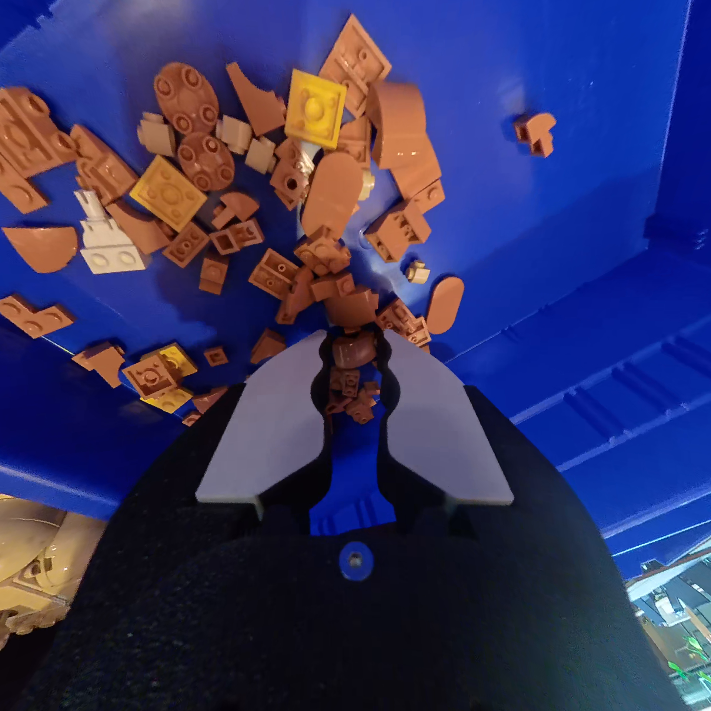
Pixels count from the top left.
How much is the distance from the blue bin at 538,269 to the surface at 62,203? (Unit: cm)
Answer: approx 19.7 cm
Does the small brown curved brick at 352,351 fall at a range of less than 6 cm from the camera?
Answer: nope
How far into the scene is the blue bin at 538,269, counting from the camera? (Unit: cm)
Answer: 15.5 cm from the camera.
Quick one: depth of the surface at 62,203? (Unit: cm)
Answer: The camera is 9.5 cm from the surface at 62,203.
